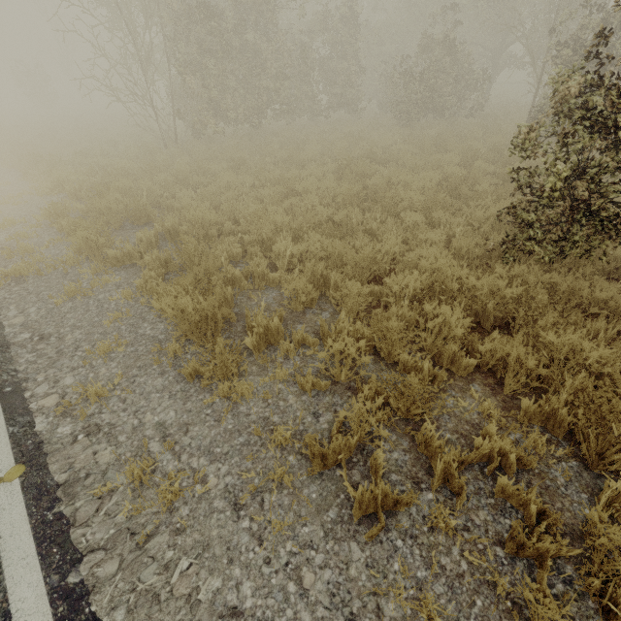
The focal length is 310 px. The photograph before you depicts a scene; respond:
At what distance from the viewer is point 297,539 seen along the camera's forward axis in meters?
2.20

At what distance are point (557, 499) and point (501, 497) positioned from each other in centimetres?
41

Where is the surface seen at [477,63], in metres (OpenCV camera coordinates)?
(12.42, -18.33, 23.05)

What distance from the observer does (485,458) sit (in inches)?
101

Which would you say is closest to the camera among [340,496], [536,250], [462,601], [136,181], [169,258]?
[462,601]

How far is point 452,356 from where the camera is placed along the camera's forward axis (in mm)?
3457

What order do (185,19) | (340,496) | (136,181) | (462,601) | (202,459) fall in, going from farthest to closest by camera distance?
(185,19), (136,181), (202,459), (340,496), (462,601)

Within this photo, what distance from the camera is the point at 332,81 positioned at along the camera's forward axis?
1697 centimetres

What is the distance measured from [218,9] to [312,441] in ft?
59.6

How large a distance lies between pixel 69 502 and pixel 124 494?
0.41 m

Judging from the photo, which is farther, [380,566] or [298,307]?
[298,307]

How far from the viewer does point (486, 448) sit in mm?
2498

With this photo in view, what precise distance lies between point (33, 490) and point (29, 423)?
0.82 metres

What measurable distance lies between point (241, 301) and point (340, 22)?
58.3 ft

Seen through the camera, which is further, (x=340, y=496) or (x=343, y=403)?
(x=343, y=403)

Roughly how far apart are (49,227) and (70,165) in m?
6.44

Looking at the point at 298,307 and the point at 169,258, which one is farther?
the point at 169,258

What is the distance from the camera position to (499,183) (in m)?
8.43

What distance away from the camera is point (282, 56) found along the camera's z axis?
1450cm

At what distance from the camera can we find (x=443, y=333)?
11.7 ft

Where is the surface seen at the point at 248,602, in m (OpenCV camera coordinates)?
(-0.39, 1.83, 1.95)

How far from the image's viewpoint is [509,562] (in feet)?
6.75

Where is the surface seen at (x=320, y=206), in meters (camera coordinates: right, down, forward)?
(0.22, -2.30, 6.86)
